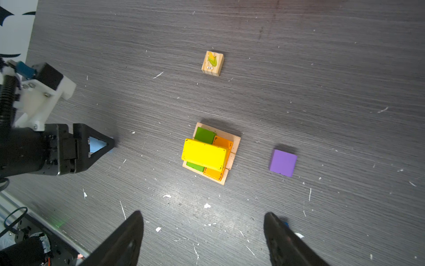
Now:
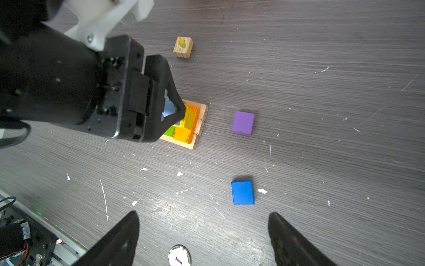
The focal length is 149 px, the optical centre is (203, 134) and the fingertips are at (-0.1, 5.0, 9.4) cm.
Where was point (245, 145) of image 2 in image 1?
[282, 185]
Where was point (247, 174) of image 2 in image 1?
[282, 215]
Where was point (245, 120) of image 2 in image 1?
[285, 161]
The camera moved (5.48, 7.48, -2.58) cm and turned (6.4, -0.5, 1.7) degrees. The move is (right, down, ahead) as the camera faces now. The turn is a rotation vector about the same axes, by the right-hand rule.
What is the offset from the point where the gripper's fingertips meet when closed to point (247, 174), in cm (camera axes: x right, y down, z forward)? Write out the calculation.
In image 1: (282, 215)
Lens distortion: small
Without the rotation = (282, 215) rotated by (-6.4, 0.5, -1.7) degrees = (292, 236)
Disparity in y = 236 - 174 = 62 px
Pixels from centre = 236 - 134 = 102 px
Depth = (focal length * move down - pixels from centre * move ahead) / disparity = (149 * 7.48 - 102 * (-2.58)) / 62 = (1114.52 - (-263.16)) / 62 = 1377.68 / 62 = 22.2 cm
Right of the camera ≈ 6.5 cm
Down from the camera ≈ 5.6 cm
From the fingertips = (right, down, depth) - fingertips = (6.5, 5.6, 22.2) - (-0.1, 5.0, 9.4) = (6.6, 0.6, 12.8) cm
Between the fingers? no
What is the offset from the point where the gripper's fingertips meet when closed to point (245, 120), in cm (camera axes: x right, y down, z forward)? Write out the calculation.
In image 1: (285, 161)
Lens distortion: small
Without the rotation = (285, 161) rotated by (-6.4, 0.5, -1.7) degrees = (290, 176)
Disparity in y = 176 - 120 = 56 px
Pixels from centre = 176 - 134 = 42 px
Depth = (focal length * move down - pixels from centre * move ahead) / disparity = (149 * 7.48 - 42 * (-2.58)) / 56 = (1114.52 - (-108.36)) / 56 = 1222.88 / 56 = 21.8 cm
Right of the camera ≈ 6.2 cm
Down from the camera ≈ -1.9 cm
From the fingertips = (right, down, depth) - fingertips = (6.2, -1.9, 21.8) - (-0.1, 5.0, 9.4) = (6.3, -6.9, 12.4) cm
Between the fingers? no
